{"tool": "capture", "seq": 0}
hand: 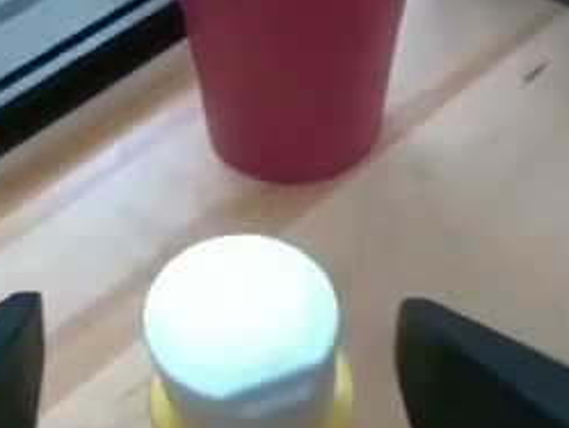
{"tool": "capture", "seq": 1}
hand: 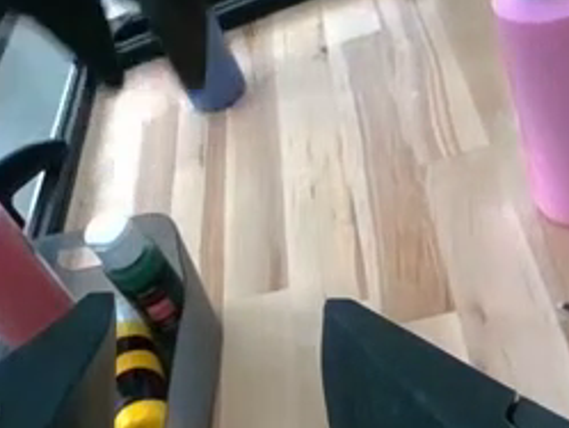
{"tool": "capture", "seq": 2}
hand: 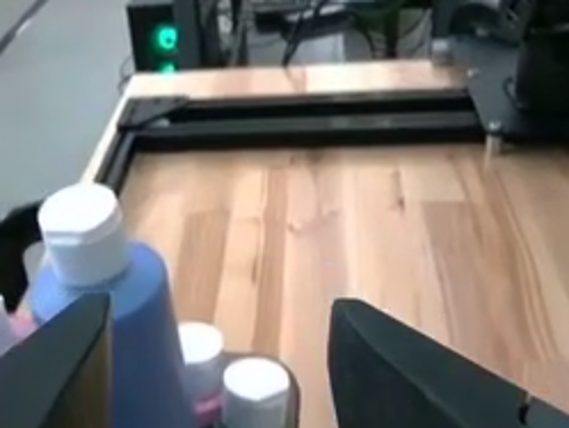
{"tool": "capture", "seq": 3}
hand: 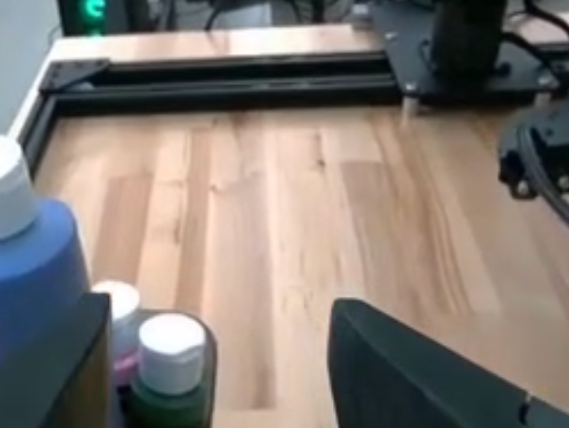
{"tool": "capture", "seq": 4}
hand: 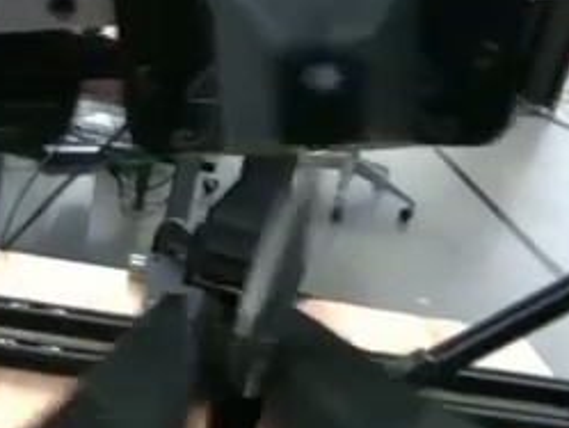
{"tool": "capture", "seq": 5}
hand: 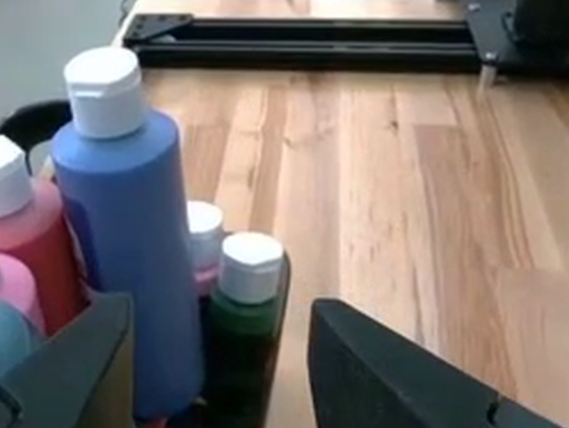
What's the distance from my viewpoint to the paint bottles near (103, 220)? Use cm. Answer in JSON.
{"value_cm": 27.2}
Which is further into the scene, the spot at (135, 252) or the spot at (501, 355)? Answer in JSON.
{"value": "spot at (501, 355)"}
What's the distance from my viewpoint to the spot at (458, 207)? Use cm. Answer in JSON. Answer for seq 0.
{"value_cm": 23.9}
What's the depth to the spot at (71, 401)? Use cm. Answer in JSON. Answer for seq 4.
{"value_cm": 7.1}
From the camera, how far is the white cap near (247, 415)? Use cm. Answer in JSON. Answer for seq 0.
{"value_cm": 9.5}
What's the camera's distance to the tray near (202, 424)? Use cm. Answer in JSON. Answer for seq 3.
{"value_cm": 31.0}
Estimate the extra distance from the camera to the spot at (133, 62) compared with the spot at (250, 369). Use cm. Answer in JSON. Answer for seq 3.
{"value_cm": 28.8}
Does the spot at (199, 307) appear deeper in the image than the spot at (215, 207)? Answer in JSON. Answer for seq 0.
{"value": false}
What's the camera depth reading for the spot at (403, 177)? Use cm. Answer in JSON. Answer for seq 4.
{"value_cm": 393.1}
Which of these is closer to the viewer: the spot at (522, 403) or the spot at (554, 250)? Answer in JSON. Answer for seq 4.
{"value": "spot at (522, 403)"}
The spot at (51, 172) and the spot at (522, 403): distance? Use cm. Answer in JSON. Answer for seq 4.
{"value_cm": 206.6}
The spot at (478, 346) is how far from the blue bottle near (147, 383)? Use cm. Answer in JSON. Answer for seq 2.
{"value_cm": 26.7}
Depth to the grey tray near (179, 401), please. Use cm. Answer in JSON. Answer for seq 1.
{"value_cm": 37.5}
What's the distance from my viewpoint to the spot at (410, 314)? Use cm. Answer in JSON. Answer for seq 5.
{"value_cm": 45.3}
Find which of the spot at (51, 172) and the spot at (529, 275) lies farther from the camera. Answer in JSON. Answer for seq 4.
{"value": "spot at (529, 275)"}
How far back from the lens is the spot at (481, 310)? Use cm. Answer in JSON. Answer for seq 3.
{"value_cm": 46.6}
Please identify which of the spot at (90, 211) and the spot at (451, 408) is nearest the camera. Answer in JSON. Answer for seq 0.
{"value": "spot at (451, 408)"}
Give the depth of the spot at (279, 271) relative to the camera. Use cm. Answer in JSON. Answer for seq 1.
{"value_cm": 47.5}
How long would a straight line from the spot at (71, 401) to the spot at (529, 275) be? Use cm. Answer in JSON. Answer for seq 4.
{"value_cm": 328.5}
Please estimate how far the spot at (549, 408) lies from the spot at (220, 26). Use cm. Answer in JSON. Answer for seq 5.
{"value_cm": 48.1}
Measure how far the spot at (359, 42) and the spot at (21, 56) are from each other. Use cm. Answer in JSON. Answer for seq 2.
{"value_cm": 159.7}
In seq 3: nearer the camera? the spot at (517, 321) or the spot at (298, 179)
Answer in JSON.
{"value": "spot at (517, 321)"}
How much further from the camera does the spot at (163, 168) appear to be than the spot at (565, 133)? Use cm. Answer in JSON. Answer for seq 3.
{"value_cm": 20.0}
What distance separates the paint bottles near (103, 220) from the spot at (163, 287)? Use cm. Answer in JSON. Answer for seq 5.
{"value_cm": 4.2}
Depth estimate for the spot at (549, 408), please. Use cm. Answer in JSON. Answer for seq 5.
{"value_cm": 40.2}
